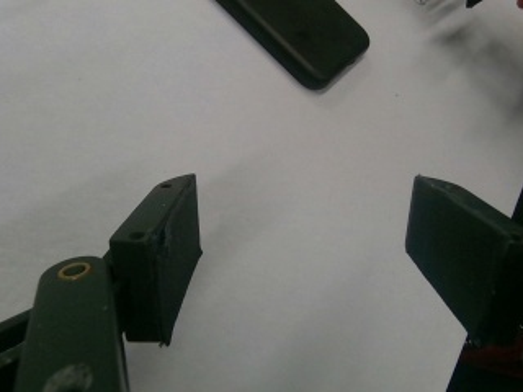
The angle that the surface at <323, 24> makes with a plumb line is 89 degrees.
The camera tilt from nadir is 34 degrees.
